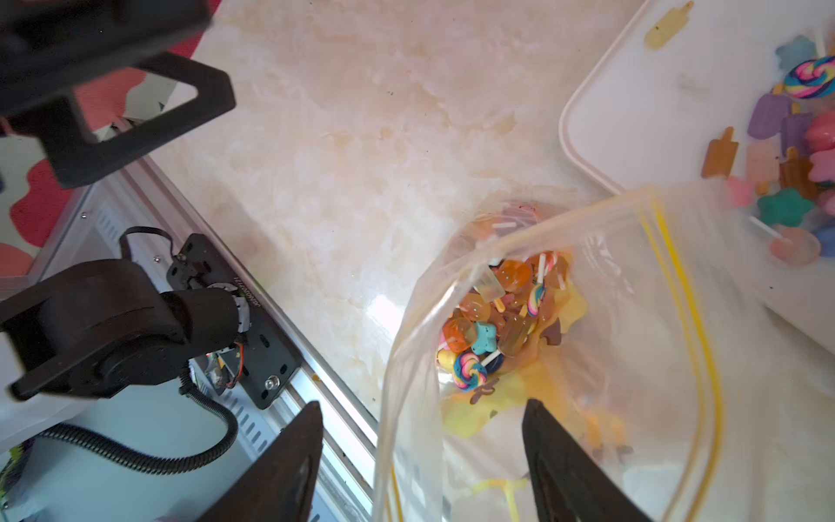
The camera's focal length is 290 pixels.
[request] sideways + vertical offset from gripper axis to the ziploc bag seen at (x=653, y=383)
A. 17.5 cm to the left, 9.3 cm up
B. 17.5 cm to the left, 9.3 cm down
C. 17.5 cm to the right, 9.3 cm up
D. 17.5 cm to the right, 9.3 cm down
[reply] D.
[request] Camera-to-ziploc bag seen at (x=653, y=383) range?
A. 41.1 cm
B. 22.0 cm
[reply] B.
